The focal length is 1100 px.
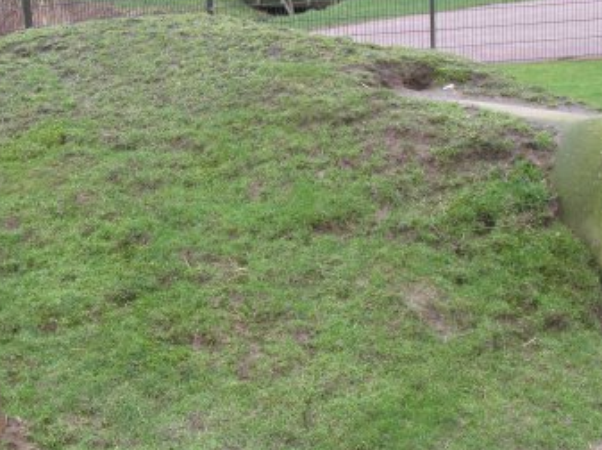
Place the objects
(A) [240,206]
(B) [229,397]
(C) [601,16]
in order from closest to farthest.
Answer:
(B) [229,397]
(A) [240,206]
(C) [601,16]

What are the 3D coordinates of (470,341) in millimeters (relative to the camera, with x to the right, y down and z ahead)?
(607, 423, 4107)

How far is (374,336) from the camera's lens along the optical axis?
4.09 m

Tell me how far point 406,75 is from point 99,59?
1.74 m

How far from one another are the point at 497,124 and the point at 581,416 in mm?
1688

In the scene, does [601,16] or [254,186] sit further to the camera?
[601,16]

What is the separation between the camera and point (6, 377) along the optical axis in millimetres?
3956

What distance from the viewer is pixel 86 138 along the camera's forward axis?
539 centimetres

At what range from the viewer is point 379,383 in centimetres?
388

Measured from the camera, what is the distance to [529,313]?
14.1ft

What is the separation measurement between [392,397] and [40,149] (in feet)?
7.98

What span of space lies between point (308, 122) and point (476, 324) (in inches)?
59.5

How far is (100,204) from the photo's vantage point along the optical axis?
15.9 feet

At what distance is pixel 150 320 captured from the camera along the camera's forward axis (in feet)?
13.8

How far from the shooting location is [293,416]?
3.74 m

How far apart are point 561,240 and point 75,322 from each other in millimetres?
1947

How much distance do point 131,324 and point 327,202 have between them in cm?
106

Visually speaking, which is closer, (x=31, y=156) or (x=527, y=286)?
(x=527, y=286)

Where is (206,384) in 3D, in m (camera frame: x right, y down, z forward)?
(-0.34, 0.57, 3.94)

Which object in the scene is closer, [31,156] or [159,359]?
[159,359]

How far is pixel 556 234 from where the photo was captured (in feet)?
14.9

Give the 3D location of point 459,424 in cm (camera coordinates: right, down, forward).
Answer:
(52, 66, 374)

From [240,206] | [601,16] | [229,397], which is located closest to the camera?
[229,397]
